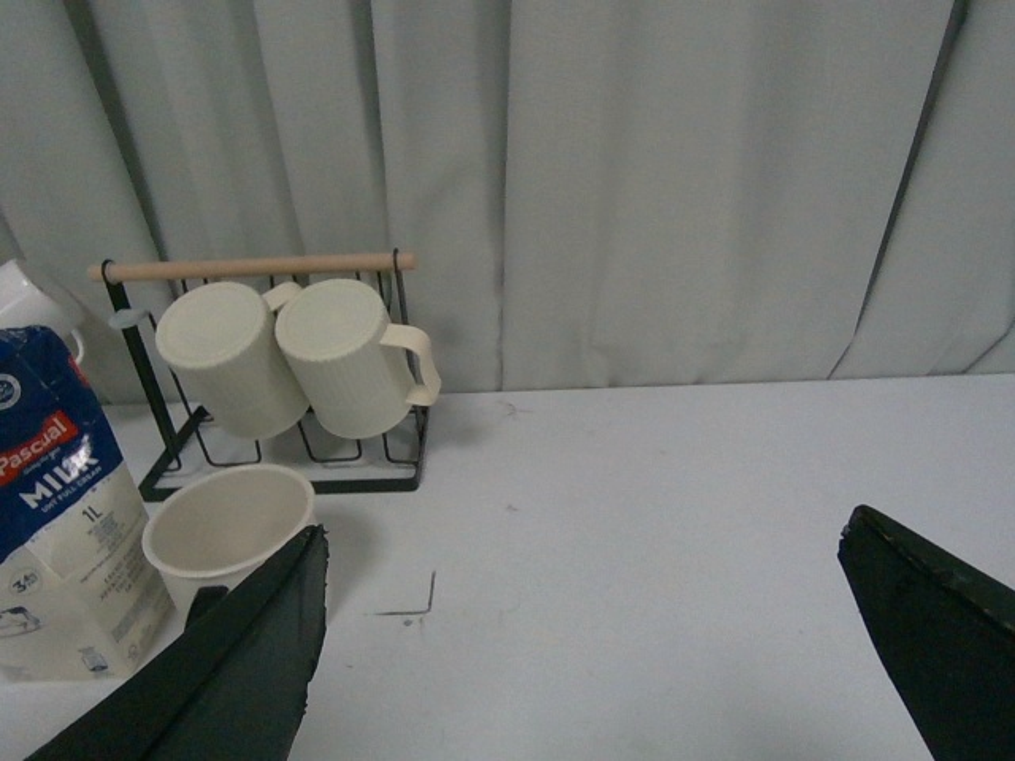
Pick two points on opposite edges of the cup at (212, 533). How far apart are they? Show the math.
True size ≈ 9.3 cm
Edges: (160, 573), (294, 471)
Size in the image = √((294 - 160)² + (573 - 471)²) = 168 px
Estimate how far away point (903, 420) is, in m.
0.579
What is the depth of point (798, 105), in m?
0.469
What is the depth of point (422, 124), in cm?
46.8
